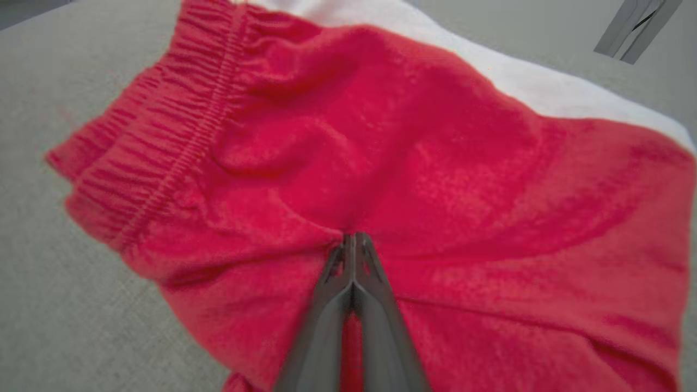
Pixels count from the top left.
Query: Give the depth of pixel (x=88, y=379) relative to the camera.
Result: About 88 mm
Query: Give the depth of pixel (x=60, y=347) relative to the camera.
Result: About 93 mm
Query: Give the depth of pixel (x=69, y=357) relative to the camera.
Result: About 91 mm
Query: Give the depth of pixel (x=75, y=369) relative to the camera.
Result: About 89 mm
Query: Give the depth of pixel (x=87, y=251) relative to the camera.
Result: About 113 mm
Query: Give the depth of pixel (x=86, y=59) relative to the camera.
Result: About 215 mm
